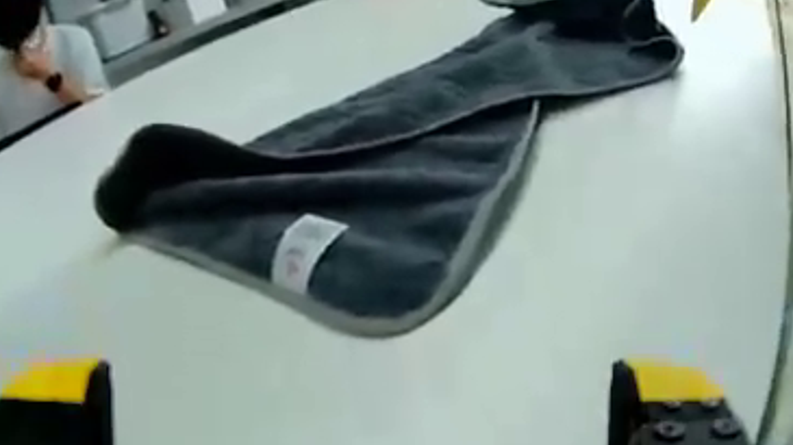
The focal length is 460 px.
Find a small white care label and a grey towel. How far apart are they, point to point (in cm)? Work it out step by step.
Small white care label: at (309, 235), depth ≈ 27.1 cm
Grey towel: at (361, 211), depth ≈ 29.1 cm
Gap in the image plane ≈ 3.3 cm
Depth gap = 29.1 - 27.1 = 2.0 cm
Distance = √(gap in the image plane² + depth gap²) = √(3.3² + 2.0²) = 3.9 cm
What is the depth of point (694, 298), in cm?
17.8
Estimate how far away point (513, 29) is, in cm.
51.8
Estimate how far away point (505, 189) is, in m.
0.30
